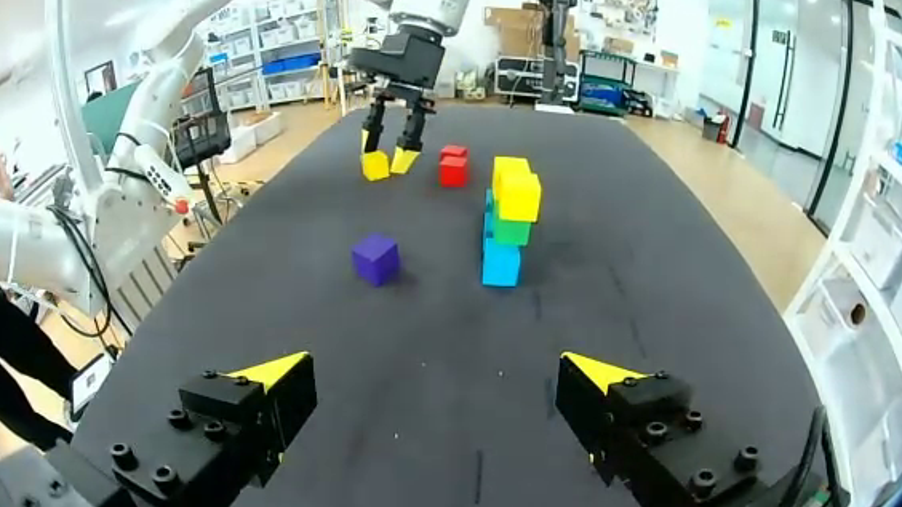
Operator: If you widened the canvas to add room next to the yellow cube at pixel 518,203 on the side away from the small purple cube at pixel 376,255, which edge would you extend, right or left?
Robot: right
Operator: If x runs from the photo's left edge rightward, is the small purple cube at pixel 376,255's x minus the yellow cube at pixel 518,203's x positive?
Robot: no
